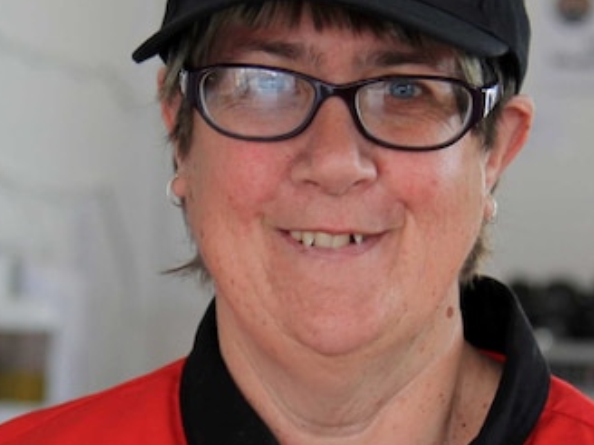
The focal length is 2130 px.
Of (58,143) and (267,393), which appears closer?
(267,393)

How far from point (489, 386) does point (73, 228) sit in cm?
388

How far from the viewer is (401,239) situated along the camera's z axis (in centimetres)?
140

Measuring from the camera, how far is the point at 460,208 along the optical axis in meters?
1.42

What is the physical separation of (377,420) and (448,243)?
0.13m

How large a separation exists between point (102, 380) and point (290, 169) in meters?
4.15

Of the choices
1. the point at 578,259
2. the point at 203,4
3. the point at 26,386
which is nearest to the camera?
the point at 203,4

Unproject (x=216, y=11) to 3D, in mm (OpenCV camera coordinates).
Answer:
(-53, -139, 1397)

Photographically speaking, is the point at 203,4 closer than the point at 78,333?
Yes

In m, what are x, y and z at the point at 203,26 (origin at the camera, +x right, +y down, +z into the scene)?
(-0.06, -0.13, 1.42)

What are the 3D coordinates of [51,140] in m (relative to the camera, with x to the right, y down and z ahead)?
(-0.59, -0.20, 5.11)

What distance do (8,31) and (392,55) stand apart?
11.5ft

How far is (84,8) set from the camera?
5315 mm

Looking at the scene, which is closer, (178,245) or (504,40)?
(504,40)

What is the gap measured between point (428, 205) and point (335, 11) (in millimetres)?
141

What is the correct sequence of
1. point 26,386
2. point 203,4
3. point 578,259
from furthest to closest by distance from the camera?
point 578,259 > point 26,386 > point 203,4

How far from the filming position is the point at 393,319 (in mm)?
1405

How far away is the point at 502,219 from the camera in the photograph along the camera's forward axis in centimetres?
567

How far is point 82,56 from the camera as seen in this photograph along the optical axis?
5.32m

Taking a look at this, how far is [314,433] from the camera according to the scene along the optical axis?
1.45 metres

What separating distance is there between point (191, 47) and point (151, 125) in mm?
4558

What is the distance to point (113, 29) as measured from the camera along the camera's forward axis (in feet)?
18.3

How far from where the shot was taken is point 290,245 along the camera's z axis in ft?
4.59
